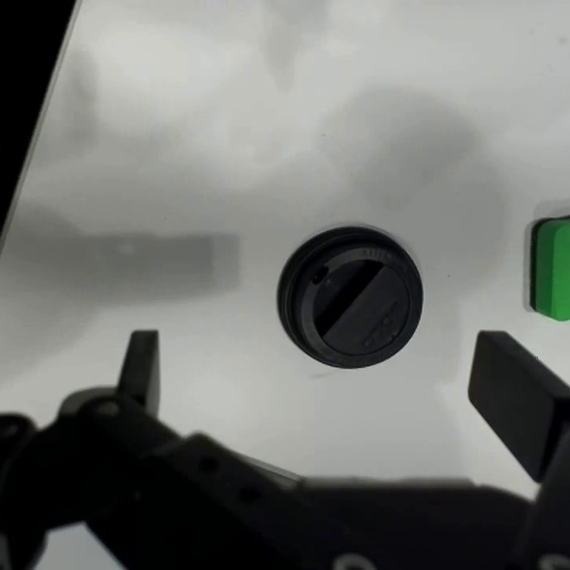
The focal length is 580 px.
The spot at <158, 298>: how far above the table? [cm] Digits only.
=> 0.0
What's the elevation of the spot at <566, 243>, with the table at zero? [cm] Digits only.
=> 1.8
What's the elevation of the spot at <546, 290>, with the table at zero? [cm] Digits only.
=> 1.6
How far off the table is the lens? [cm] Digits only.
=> 30.0
